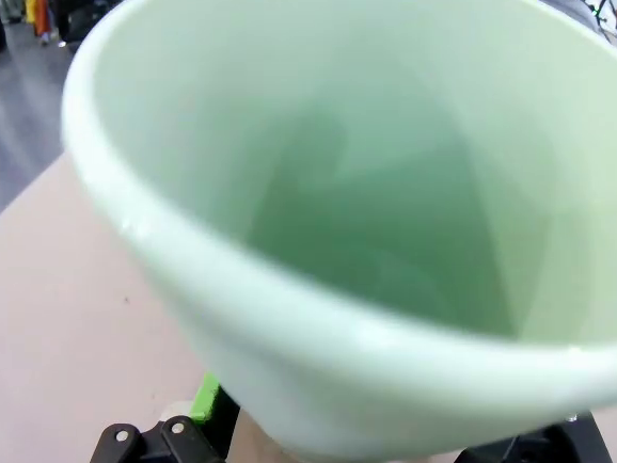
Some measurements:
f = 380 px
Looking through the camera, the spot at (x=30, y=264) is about 0.203 m away.
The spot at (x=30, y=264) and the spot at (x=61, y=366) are 0.079 m apart.
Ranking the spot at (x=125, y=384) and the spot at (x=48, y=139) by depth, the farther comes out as the spot at (x=48, y=139).
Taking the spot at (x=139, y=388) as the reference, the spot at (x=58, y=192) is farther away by 0.078 m.
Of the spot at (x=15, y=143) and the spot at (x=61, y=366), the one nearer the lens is the spot at (x=61, y=366).
